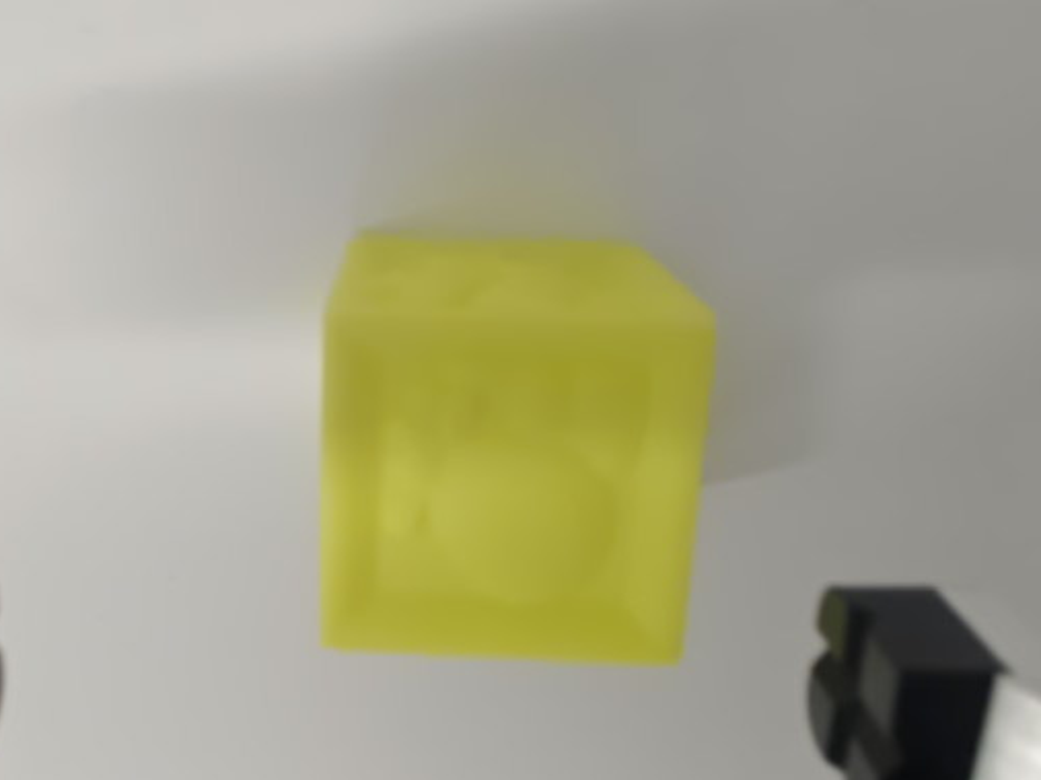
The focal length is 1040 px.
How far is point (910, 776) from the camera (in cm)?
9.2
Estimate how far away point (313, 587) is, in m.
0.214
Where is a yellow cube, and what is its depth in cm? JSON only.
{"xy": [519, 381], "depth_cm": 14.6}
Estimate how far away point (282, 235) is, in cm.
19.2
